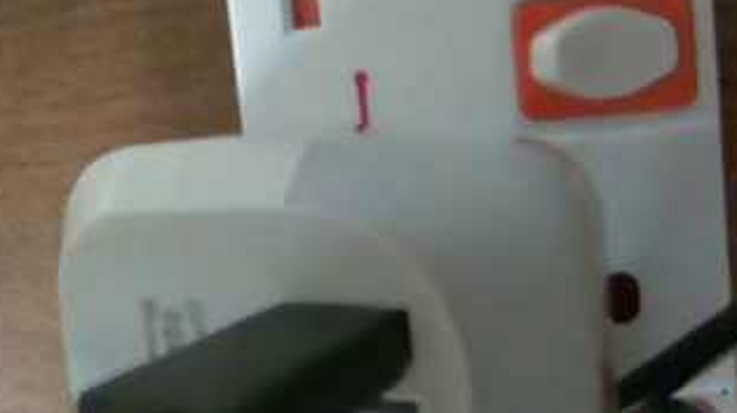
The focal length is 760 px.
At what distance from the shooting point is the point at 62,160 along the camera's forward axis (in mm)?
163

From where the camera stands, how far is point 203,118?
0.149 m

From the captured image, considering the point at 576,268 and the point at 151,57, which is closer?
the point at 576,268

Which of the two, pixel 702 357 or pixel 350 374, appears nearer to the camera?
pixel 350 374

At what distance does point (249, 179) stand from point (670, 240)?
0.179 ft

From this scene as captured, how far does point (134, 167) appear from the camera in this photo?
8.9 cm

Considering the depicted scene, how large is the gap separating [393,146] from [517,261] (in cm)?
1.8

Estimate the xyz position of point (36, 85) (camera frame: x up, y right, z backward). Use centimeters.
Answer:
(2.7, -7.5, -16.2)

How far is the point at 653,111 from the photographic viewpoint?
0.326 ft

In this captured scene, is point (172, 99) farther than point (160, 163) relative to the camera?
Yes

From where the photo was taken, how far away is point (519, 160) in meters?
0.081

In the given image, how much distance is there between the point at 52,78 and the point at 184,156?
0.299ft

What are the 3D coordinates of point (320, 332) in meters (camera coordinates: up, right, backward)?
(-0.011, -0.005, -0.070)

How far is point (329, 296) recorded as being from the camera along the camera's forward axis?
0.078 metres

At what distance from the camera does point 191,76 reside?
0.149 metres

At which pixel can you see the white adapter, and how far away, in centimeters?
[515,294], 7.6 centimeters

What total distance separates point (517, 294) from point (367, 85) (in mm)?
43

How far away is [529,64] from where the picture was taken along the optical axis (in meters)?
0.099
